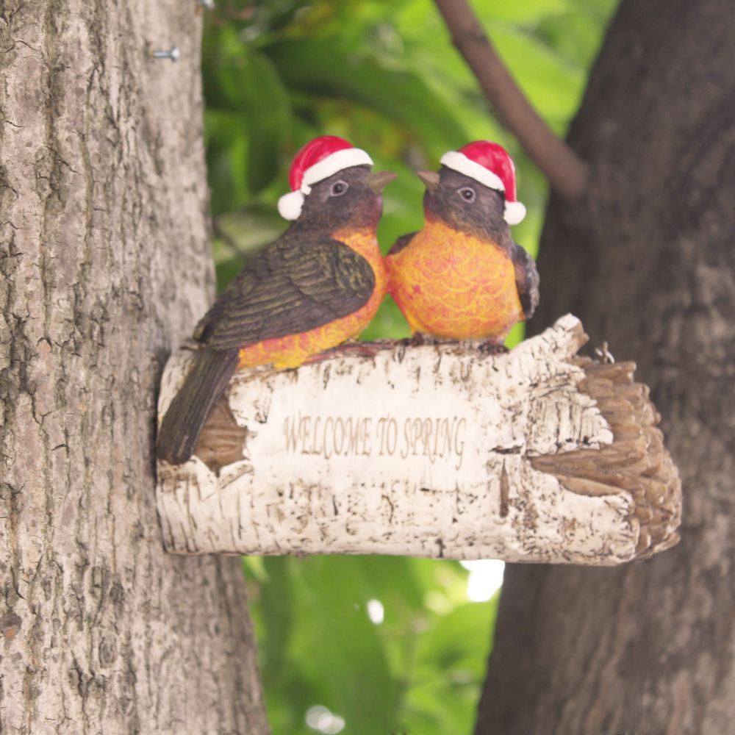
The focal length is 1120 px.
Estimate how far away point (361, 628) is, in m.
0.607
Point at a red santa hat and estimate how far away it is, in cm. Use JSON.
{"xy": [317, 169], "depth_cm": 43.9}
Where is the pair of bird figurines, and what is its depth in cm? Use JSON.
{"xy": [358, 276], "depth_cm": 43.1}
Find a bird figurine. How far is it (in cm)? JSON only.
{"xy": [292, 285], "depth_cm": 42.9}
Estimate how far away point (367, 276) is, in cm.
43.4
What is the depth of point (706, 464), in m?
0.507
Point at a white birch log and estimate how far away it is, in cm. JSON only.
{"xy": [429, 459], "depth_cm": 41.5}
